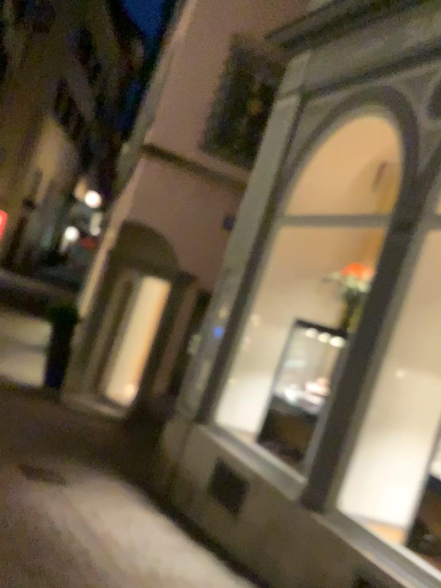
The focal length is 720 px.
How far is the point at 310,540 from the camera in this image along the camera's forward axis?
4.63m

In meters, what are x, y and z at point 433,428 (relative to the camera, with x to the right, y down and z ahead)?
(1.45, 0.91, 4.87)

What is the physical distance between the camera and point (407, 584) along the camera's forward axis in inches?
148

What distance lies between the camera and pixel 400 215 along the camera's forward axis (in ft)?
16.1

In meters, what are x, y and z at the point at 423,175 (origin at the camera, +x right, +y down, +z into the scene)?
(1.35, -0.79, 4.80)

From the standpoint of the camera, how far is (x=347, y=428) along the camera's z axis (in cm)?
472

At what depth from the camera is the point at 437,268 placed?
190 inches

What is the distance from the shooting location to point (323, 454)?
4.79 m

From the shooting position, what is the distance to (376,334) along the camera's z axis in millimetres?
4806

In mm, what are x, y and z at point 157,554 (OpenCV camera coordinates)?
(-425, 1757, 4844)

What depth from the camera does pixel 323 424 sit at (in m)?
4.94

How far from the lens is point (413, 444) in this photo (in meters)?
4.84
